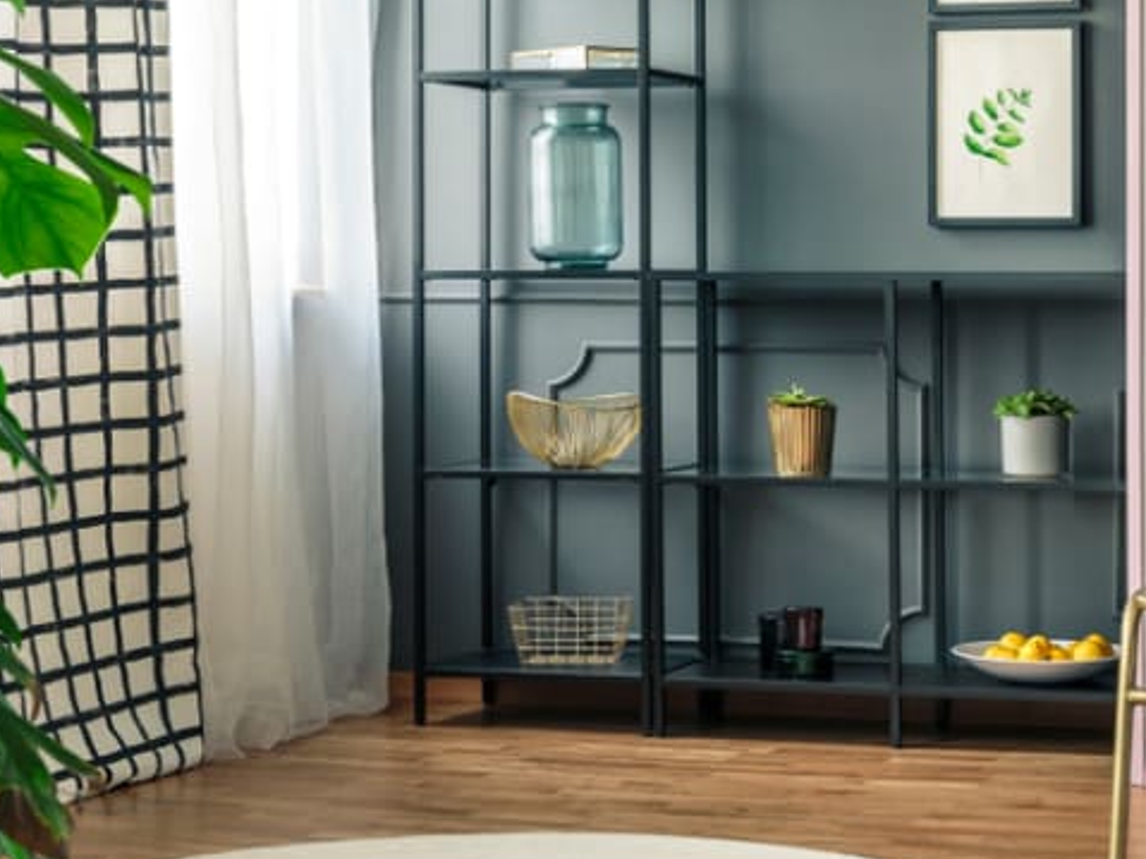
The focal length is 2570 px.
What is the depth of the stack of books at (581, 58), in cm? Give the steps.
Edge pixels: (508, 60), (639, 55)
True size ≈ 26.4 cm
Size in pixels = √((639 − 508)² + (60 − 55)²) = 131 px
Depth = focal length × true size ÷ size in pixels = 2570 × 26.4 ÷ 131 = 517.9 cm
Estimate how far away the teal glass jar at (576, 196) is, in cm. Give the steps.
Edge pixels: (576, 101), (576, 270)
True size ≈ 34.7 cm
Size in pixels = 270 − 101 = 169 px
Depth = focal length × true size ÷ size in pixels = 2570 × 34.7 ÷ 169 = 527.7 cm
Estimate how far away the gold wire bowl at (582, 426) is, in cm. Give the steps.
Edge pixels: (509, 428), (640, 429)
True size ≈ 26.8 cm
Size in pixels = √((640 − 509)² + (429 − 428)²) = 131 px
Depth = focal length × true size ÷ size in pixels = 2570 × 26.8 ÷ 131 = 525.8 cm
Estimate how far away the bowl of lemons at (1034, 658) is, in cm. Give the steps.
Edge pixels: (951, 653), (1117, 658)
True size ≈ 32.2 cm
Size in pixels = √((1117 − 951)² + (658 − 653)²) = 166 px
Depth = focal length × true size ÷ size in pixels = 2570 × 32.2 ÷ 166 = 498.5 cm
